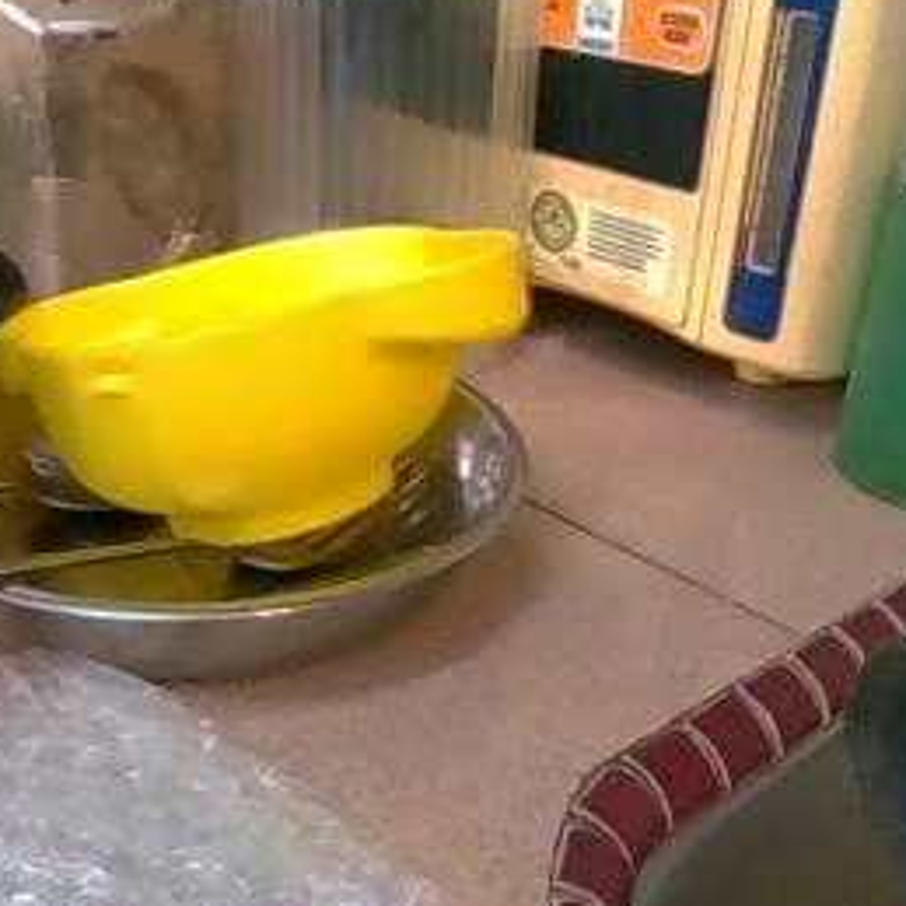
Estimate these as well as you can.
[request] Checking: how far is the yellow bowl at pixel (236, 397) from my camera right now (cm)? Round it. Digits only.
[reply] 29
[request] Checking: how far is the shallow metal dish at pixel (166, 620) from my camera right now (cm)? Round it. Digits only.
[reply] 28
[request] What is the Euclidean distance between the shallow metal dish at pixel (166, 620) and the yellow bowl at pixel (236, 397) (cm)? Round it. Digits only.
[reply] 5
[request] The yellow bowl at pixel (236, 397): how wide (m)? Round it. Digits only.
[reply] 0.10
